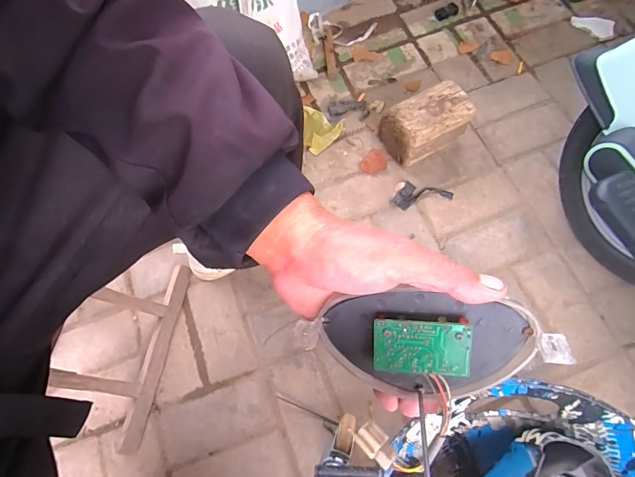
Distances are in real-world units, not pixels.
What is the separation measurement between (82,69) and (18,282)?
16.8 centimetres

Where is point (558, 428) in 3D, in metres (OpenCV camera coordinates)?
(0.241, 0.189, 0.375)

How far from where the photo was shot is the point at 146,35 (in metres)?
0.241

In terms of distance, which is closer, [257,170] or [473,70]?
[257,170]

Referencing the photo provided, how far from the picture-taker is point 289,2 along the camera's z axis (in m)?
0.818

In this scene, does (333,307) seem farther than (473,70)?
No

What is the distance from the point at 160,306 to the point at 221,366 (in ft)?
0.526

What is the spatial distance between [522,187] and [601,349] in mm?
339

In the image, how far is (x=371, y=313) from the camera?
250mm

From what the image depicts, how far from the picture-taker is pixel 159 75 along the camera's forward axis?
0.783 feet

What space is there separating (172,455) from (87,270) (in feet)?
1.473

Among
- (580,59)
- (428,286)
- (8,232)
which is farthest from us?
(580,59)

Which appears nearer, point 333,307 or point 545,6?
point 333,307

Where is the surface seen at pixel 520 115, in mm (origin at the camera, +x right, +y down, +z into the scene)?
(467, -282, 863)

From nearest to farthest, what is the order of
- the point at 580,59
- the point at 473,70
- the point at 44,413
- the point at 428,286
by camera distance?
the point at 428,286 < the point at 44,413 < the point at 580,59 < the point at 473,70

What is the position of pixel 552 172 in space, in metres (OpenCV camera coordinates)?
(0.503, -0.141, 0.805)

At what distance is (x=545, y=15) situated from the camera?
983 millimetres

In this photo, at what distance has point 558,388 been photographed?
353 millimetres

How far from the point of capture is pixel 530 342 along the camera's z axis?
0.777 feet

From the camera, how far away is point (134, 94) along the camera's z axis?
238 mm

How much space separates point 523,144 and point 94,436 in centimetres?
102.7

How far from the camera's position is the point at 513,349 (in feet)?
0.787

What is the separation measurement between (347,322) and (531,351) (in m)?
0.117
